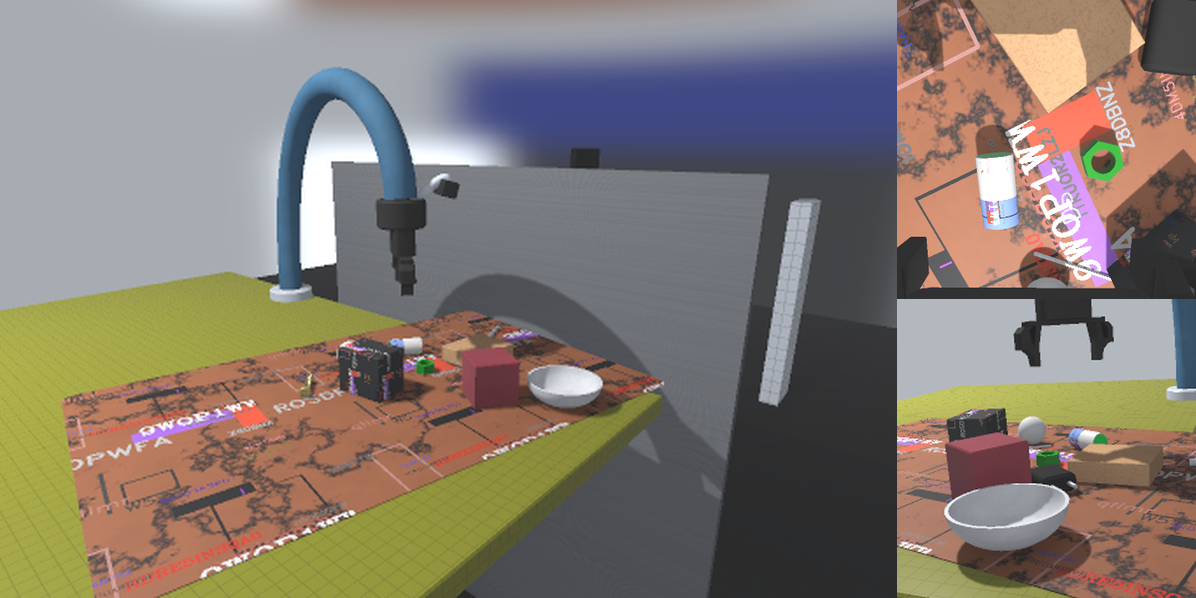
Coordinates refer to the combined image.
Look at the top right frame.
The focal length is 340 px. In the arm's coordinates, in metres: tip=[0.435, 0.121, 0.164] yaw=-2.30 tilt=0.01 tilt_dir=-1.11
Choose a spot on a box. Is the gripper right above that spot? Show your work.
Box: pixel (1057, 32)
Going straight down, the gripper lands at: (1029, 190)
Offset right in the picture ≈ 0.016 m
Offset up in the picture ≈ 0.103 m
Picture right, in the arm's axes = (cos(yaw), sin(yaw)) = (cos(-2.30), sin(-2.30)) = (-0.666, -0.746)
Picture up, in the arm's axes = (-sin(yaw), cos(yaw)) = (0.746, -0.666)
Move = offset right × picture right + offset up × picture up = 0.016 × (-0.666, -0.746) + 0.103 × (0.746, -0.666) = (0.066, -0.081) m
New position = tip + move = (0.435, 0.121) + (0.066, -0.081) = (0.501, 0.040) m
Distance to move = √(0.066² + (-0.081)²) = 0.104 m
Lined up (within 0.02 m)? 0.104 ≥ 0.02, so no
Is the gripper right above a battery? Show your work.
Battery: pixel (998, 190)
Going straight down, the gripper lands at: (1029, 190)
Offset right in the picture ≈ -0.020 m
Offset up in the picture ≈ 0.006 m
Picture right, in the arm's axes = (cos(yaw), sin(yaw)) = (cos(-2.30), sin(-2.30)) = (-0.666, -0.746)
Picture up, in the arm's axes = (-sin(yaw), cos(yaw)) = (0.746, -0.666)
Move = offset right × picture right + offset up × picture up = -0.020 × (-0.666, -0.746) + 0.006 × (0.746, -0.666) = (0.018, 0.011) m
New position = tip + move = (0.435, 0.121) + (0.018, 0.011) = (0.453, 0.132) m
Distance to move = √(0.018² + 0.011²) = 0.021 m
Lined up (within 0.02 m)? 0.021 ≥ 0.02, so no
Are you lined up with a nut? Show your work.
Nut: pixel (1113, 165)
Going straight down, the gripper lands at: (1029, 190)
Offset right in the picture ≈ 0.059 m
Offset up in the picture ≈ 0.021 m
Picture right, in the arm's axes = (cos(yaw), sin(yaw)) = (cos(-2.30), sin(-2.30)) = (-0.666, -0.746)
Picture up, in the arm's axes = (-sin(yaw), cos(yaw)) = (0.746, -0.666)
Move = offset right × picture right + offset up × picture up = 0.059 × (-0.666, -0.746) + 0.021 × (0.746, -0.666) = (-0.024, -0.058) m
New position = tip + move = (0.435, 0.121) + (-0.024, -0.058) = (0.411, 0.063) m
Distance to move = √((-0.024)² + (-0.058)²) = 0.063 m
Lined up (within 0.02 m)? 0.063 ≥ 0.02, so no
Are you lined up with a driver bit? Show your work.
Driver bit: pixel (1071, 266)
Going straight down, the gripper lands at: (1029, 190)
Offset right in the picture ≈ 0.035 m
Offset up in the picture ≈ -0.060 m
Picture right, in the arm's axes = (cos(yaw), sin(yaw)) = (cos(-2.30), sin(-2.30)) = (-0.666, -0.746)
Picture up, in the arm's axes = (-sin(yaw), cos(yaw)) = (0.746, -0.666)
Move = offset right × picture right + offset up × picture up = 0.035 × (-0.666, -0.746) + (-0.060) × (0.746, -0.666) = (-0.068, 0.014) m
New position = tip + move = (0.435, 0.121) + (-0.068, 0.014) = (0.367, 0.135) m
Distance to move = √((-0.068)² + 0.014²) = 0.069 m
Lined up (within 0.02 m)? 0.069 ≥ 0.02, so no
